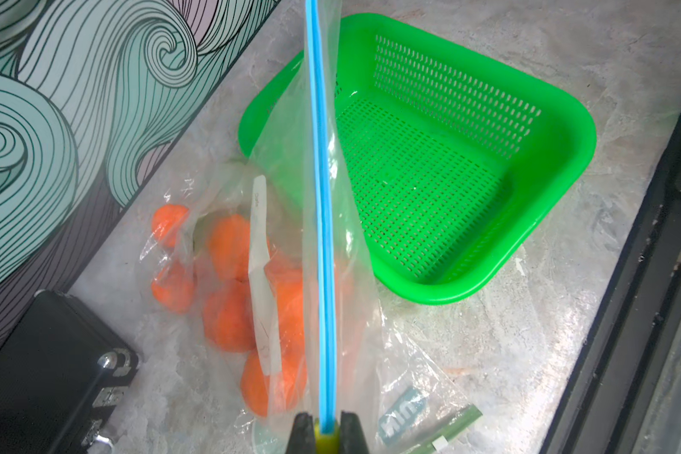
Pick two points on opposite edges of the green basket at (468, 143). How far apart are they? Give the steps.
Real size ≈ 28.0 cm
Edges: (386, 285), (480, 55)
Size in pixels = sqrt((480 - 386)^2 + (285 - 55)^2) = 248 px
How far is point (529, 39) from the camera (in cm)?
44.2
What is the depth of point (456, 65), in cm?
35.4
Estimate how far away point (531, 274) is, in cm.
34.1
